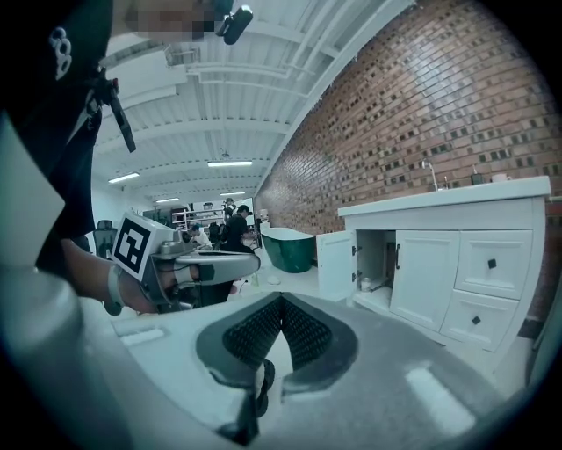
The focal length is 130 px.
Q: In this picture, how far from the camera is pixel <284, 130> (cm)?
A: 254.8 centimetres
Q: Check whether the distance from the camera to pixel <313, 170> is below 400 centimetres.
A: yes
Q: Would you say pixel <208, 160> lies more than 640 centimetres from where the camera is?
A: no
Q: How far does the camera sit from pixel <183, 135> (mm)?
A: 2209 millimetres
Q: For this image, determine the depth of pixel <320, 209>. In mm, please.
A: 1861 millimetres
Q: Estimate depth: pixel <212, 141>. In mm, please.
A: 2672 millimetres
